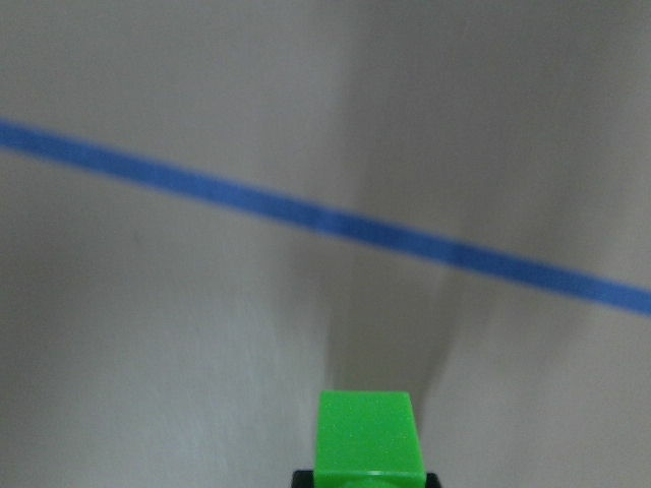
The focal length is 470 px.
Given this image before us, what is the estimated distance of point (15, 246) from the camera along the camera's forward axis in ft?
0.628

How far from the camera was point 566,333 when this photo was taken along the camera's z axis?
193mm

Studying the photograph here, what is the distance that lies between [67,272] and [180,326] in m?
0.051

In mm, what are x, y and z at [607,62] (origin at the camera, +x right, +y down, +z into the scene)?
(107, -68, 178)

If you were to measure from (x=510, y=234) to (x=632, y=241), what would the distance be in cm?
4.9

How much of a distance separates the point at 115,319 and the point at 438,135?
15.1cm

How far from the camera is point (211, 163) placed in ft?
0.603

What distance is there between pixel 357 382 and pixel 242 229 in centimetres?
8.0

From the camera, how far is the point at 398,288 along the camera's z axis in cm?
19.1

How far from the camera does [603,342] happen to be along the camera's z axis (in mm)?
194

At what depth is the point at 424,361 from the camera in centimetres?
19.5

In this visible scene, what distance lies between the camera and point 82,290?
0.193 metres

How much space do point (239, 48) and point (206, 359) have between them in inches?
4.92

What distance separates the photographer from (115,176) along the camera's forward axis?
185 millimetres

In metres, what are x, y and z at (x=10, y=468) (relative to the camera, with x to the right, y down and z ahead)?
(-0.140, 0.100, 0.207)

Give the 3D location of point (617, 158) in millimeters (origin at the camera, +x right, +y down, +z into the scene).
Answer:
(114, -33, 183)

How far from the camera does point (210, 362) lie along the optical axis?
7.76 inches

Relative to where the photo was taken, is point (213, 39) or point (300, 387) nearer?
point (213, 39)

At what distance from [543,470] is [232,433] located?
136 mm

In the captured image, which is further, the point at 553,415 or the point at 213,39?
the point at 553,415
